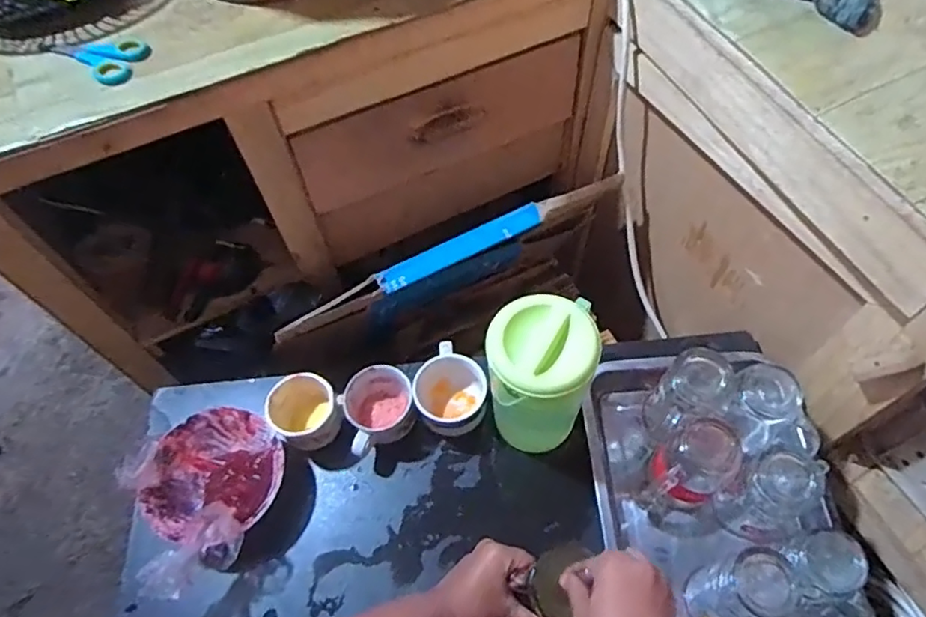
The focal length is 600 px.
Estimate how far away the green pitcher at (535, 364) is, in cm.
64.6
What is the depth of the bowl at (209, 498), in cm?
67.1
